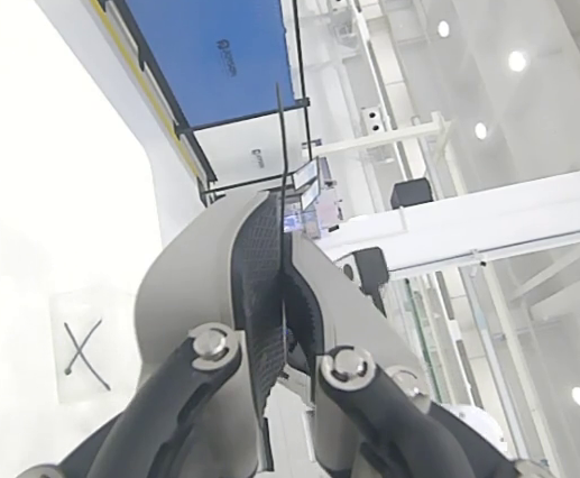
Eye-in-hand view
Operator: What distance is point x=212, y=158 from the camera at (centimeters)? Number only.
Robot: 387.8
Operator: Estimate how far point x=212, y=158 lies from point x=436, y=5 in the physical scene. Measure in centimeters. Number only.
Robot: 397.2
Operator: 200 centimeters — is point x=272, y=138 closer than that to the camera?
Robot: Nope.
